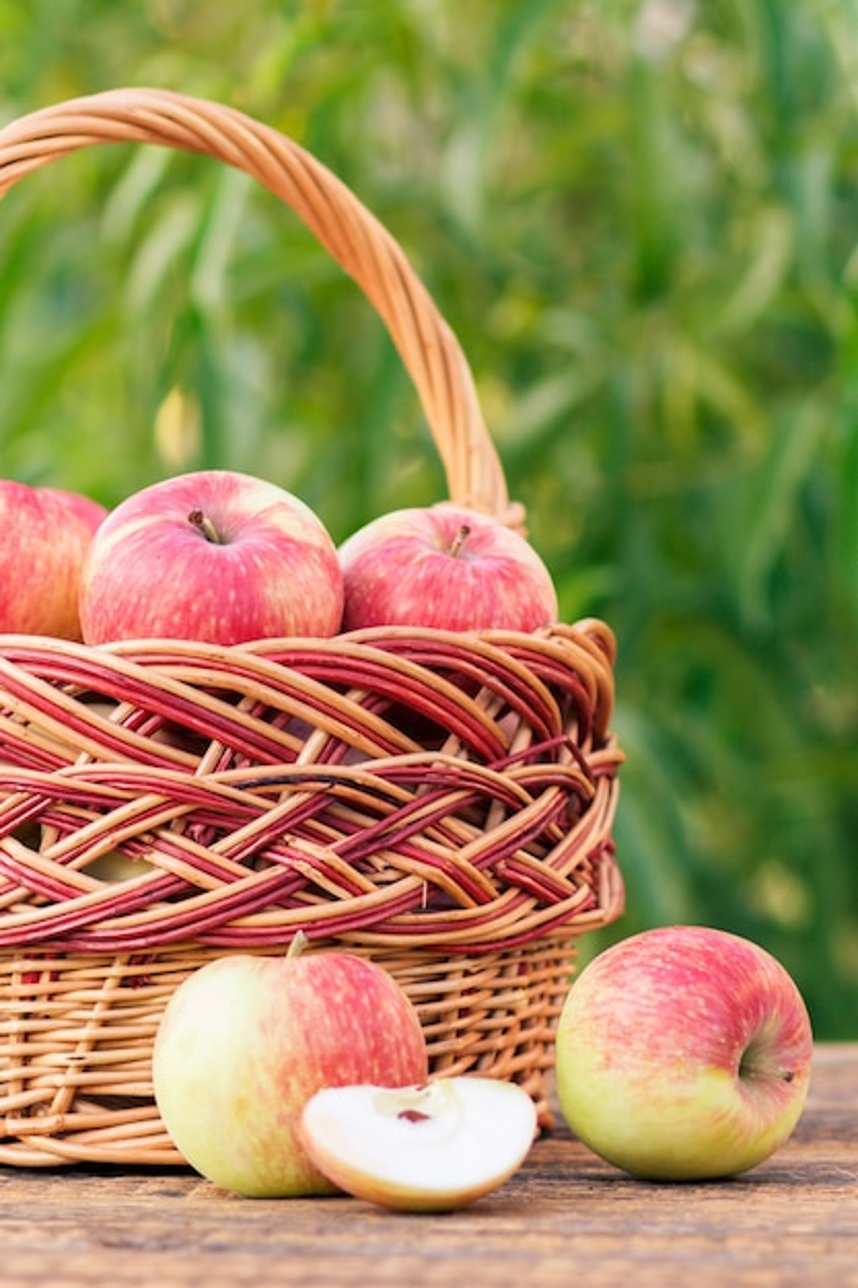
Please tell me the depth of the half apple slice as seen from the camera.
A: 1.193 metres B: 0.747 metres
B
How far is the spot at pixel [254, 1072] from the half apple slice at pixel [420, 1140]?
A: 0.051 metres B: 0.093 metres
A
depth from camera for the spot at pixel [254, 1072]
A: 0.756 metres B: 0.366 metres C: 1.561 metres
A
